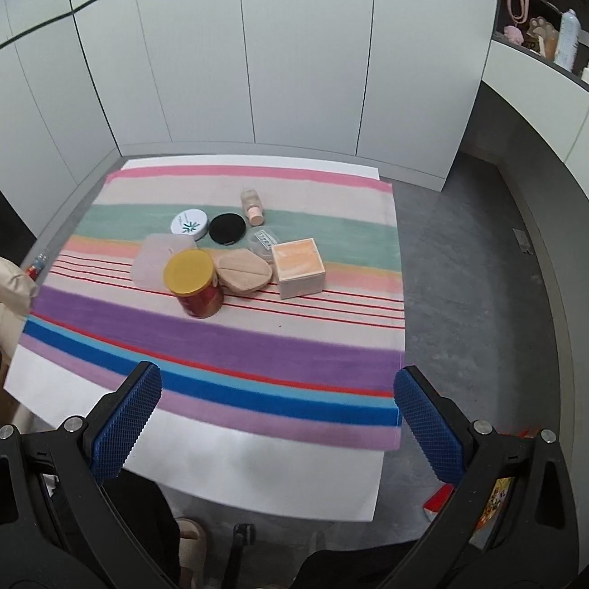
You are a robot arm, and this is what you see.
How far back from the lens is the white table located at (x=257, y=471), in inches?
9.1 inches
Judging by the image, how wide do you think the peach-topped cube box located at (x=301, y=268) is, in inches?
2.1 inches
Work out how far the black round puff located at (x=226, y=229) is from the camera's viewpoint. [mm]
387 millimeters
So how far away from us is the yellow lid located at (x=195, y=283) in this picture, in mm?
278 millimeters
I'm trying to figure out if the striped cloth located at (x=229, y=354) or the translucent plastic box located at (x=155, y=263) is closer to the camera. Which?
the striped cloth
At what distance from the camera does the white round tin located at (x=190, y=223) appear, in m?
0.385 meters
